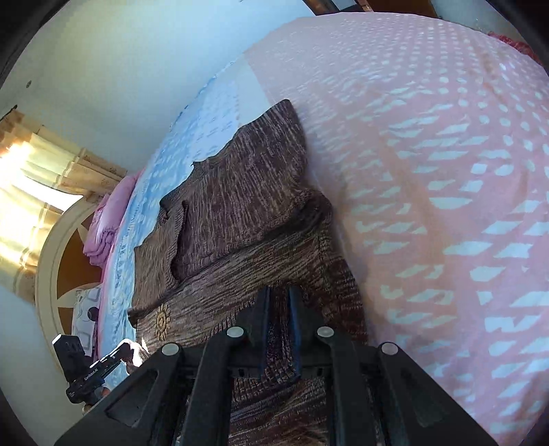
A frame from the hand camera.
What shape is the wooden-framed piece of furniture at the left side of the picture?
It has a rounded, curved outline.

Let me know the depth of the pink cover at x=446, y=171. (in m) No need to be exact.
0.09 m

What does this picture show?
A wide-angle view from above a bed shows a dark brown cloth lying on a pink and white patterned sheet, with black gripper fingers in front.

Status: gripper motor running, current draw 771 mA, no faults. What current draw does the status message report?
771 mA

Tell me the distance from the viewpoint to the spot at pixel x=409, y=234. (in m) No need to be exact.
0.10 m

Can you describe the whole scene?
A dark brown cloth is spread on a bed covered with a pink and white patterned sheet, and black gripper fingers reach in from the bottom. On the left there is a pale wall, a bright window with curtains, and a rounded piece of furniture with pink fabric on it. Another black device is visible at the lower left.

